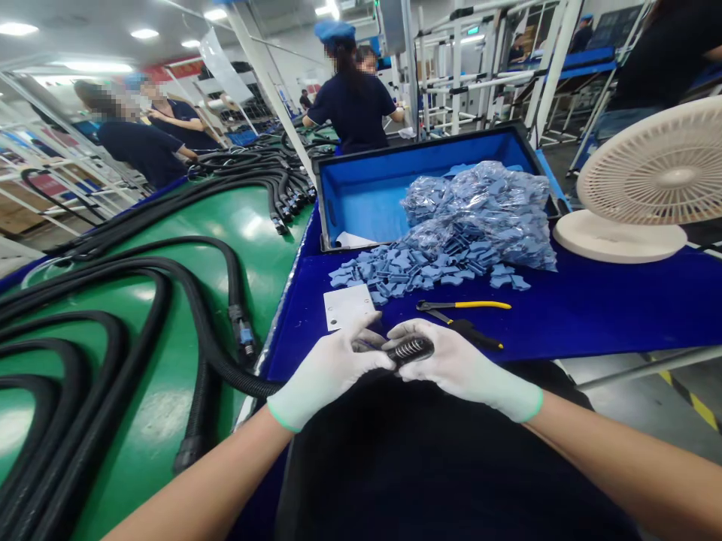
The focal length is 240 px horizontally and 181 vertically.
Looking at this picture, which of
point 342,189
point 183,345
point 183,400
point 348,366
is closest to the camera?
point 348,366

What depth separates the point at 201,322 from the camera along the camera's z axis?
1.867 feet

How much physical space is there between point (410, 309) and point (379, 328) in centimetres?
7.7

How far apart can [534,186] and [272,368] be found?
0.660m

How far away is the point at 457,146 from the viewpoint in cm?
71.2

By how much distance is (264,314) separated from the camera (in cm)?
61.0

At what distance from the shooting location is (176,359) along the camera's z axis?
1.925 ft

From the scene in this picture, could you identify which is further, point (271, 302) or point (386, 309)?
point (271, 302)

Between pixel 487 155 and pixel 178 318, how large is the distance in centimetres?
113.9

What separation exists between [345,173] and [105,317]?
0.954m

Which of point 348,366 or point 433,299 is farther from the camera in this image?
point 433,299

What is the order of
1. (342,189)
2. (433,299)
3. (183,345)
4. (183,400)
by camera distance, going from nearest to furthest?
(433,299) → (183,400) → (183,345) → (342,189)

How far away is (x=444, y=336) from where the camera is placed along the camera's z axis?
0.891ft

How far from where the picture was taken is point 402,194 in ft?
2.671

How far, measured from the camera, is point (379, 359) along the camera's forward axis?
304 mm

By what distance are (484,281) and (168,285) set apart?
94.0cm

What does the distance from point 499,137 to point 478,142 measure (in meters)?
0.063

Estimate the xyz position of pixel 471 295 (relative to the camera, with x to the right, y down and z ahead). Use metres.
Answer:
(0.214, 0.064, 0.439)

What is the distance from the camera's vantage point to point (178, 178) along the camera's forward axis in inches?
85.52

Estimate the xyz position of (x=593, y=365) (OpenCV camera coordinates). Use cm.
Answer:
(106.8, 58.1, 99.1)

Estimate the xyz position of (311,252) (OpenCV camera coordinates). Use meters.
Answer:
(-0.154, -0.073, 0.764)

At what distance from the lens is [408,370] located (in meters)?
0.287

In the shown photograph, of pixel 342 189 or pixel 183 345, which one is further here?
pixel 342 189
